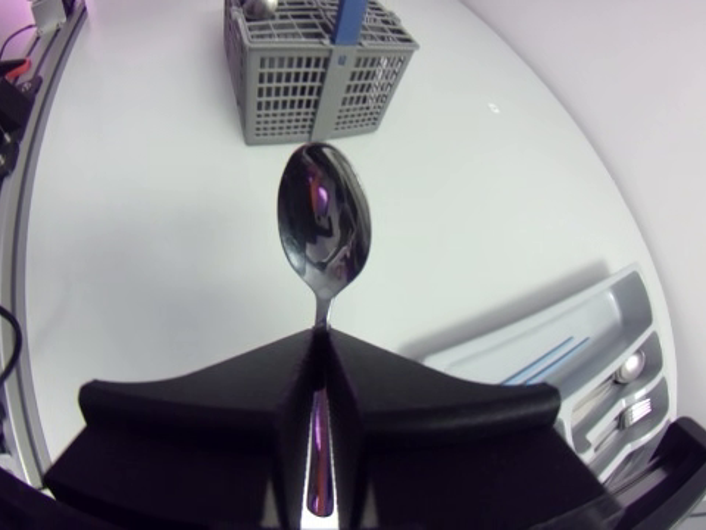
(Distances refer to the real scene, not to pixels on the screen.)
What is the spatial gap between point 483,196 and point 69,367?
1.431 ft

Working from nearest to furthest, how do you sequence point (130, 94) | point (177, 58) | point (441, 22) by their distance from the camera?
point (130, 94) < point (177, 58) < point (441, 22)

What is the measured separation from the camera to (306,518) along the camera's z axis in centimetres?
19.3

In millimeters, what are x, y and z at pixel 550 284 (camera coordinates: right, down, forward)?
(228, 25, 337)

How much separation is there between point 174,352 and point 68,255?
0.134 metres

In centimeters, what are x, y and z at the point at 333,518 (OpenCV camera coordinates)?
(-1.0, 19.2, 19.9)

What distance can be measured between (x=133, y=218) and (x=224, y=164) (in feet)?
0.324

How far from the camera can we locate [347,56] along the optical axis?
0.222m

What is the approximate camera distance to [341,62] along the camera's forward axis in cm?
22.7

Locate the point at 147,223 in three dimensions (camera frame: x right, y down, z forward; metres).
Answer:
(-0.173, -0.034, 0.244)

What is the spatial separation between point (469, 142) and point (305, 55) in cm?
25.6

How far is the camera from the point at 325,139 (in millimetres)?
314

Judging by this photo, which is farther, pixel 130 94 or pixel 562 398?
pixel 130 94

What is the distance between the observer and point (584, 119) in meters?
0.525

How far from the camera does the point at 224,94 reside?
12.51 inches

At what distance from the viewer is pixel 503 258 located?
330 millimetres

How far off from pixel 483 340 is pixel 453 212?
0.475 ft

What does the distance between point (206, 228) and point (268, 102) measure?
0.394 ft

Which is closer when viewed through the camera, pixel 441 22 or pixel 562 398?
pixel 562 398

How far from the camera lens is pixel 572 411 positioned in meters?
0.280

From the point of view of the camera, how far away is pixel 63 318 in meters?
0.193

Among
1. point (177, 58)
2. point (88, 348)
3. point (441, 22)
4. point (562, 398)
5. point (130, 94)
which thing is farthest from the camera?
point (441, 22)

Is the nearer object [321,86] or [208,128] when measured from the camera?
[321,86]
